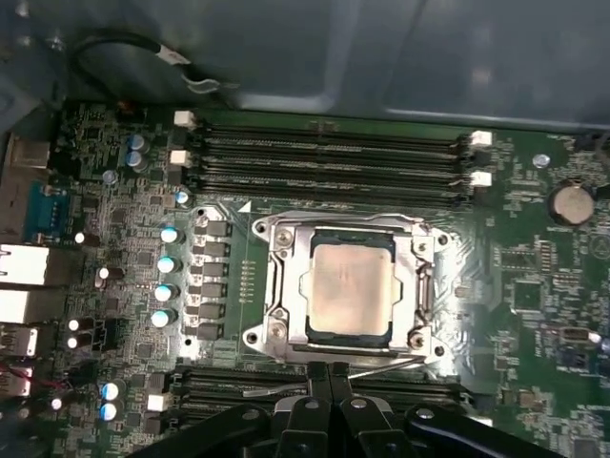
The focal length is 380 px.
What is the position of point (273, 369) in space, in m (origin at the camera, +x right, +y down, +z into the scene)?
(-0.015, 0.068, 0.187)

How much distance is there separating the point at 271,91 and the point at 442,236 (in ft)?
0.38

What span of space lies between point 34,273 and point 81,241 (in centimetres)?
2.5

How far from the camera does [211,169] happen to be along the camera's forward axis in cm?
19.5

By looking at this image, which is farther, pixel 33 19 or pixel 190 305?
pixel 190 305

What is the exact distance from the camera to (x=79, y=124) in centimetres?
20.1

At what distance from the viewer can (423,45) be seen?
5.59 inches

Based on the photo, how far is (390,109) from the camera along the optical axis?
195 mm

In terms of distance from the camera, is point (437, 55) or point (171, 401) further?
point (171, 401)

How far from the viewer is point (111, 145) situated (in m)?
0.20

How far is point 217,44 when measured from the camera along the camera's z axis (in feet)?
0.51

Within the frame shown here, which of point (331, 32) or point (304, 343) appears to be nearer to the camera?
point (331, 32)

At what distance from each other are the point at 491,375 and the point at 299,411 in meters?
0.13

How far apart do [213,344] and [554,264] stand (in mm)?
180

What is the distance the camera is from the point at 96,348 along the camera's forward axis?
179mm

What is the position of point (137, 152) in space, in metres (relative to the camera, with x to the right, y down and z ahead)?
(-0.085, -0.042, 0.194)

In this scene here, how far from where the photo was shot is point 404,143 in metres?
0.20
